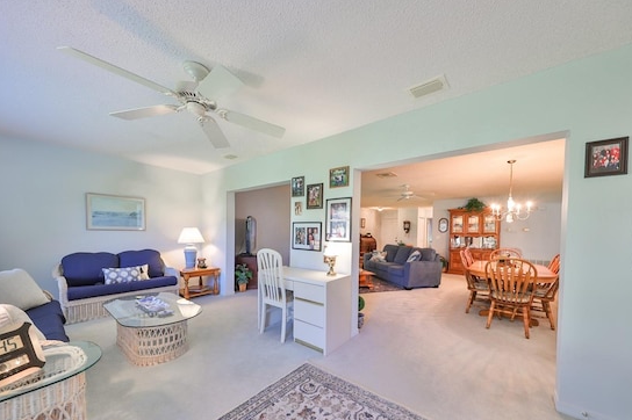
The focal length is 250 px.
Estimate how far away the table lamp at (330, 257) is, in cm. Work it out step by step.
Edge pixels: (330, 242), (330, 276)
Actual size: about 38.9 cm
Size in the image = 276 - 242 = 34 px
Distance = focal length * actual size / size in the image = 250 * 38.9 / 34 = 286.0 cm
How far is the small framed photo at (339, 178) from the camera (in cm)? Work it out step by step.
Edge pixels: (339, 166), (339, 187)
Actual size: about 24.7 cm
Size in the image = 187 - 166 = 21 px
Distance = focal length * actual size / size in the image = 250 * 24.7 / 21 = 294.0 cm
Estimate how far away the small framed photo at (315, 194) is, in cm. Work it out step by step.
Edge pixels: (314, 183), (314, 209)
Actual size: about 33.0 cm
Size in the image = 209 - 183 = 26 px
Distance = focal length * actual size / size in the image = 250 * 33.0 / 26 = 317.3 cm
